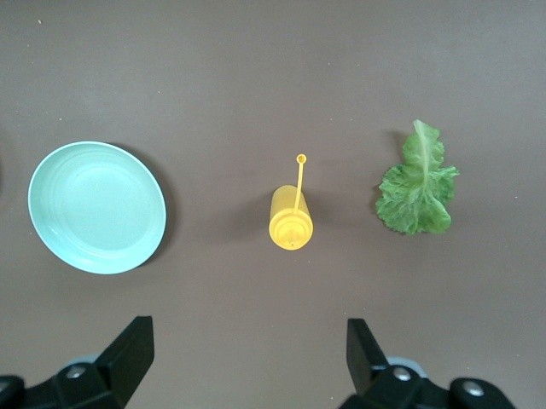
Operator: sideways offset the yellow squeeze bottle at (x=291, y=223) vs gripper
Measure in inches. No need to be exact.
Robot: Probably 1 inch to the right.
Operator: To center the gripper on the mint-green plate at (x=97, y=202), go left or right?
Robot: I'd say left.
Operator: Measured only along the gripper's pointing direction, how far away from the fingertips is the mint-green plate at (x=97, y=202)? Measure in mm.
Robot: Close to 335 millimeters.
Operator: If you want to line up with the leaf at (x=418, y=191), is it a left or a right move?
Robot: Confirmed: right.
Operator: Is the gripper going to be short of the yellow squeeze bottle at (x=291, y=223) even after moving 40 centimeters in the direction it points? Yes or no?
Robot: No
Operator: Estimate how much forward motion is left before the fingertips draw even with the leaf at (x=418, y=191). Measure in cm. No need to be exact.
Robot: Something like 31 centimeters.
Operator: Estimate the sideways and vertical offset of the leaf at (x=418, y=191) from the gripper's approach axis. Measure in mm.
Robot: Move 217 millimeters right and 45 millimeters up.
